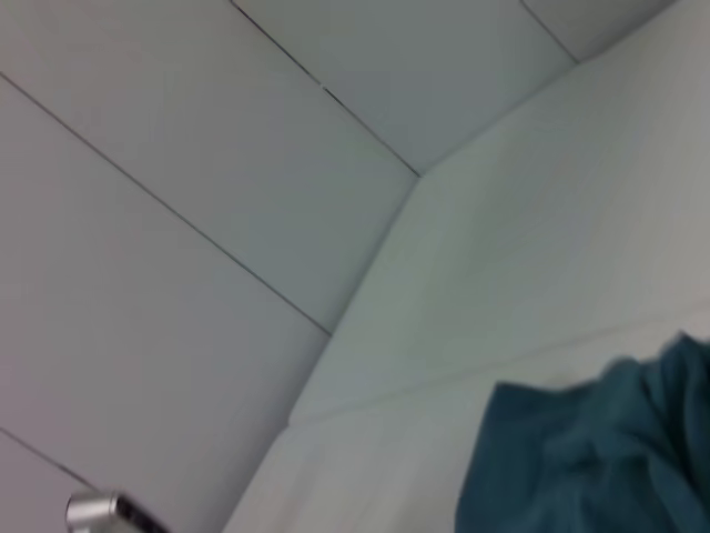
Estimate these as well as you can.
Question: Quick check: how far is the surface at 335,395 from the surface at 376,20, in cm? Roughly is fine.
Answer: That's roughly 61cm.

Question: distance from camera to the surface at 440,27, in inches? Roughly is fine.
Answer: 42in.

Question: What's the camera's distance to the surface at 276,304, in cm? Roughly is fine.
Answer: 112cm.

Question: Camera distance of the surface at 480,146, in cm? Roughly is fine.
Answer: It's about 114cm away.

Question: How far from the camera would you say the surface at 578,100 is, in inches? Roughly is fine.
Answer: Maybe 36in.

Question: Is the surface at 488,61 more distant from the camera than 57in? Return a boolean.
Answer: false

